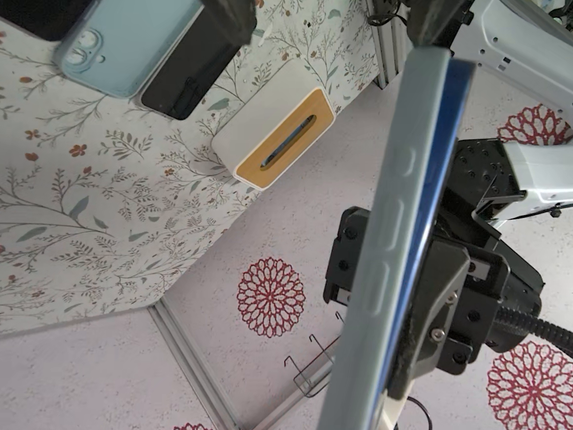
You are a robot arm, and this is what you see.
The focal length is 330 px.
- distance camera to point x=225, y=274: 85.2 centimeters
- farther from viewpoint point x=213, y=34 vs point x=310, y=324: point x=310, y=324
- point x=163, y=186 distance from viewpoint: 52.7 centimeters
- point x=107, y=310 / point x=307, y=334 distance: 40.8 centimeters
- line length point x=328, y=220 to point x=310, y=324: 22.5 centimeters
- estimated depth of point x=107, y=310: 70.7 centimeters
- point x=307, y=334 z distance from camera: 75.6 centimeters
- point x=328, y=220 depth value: 76.8 centimeters
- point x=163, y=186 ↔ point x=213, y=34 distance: 23.5 centimeters
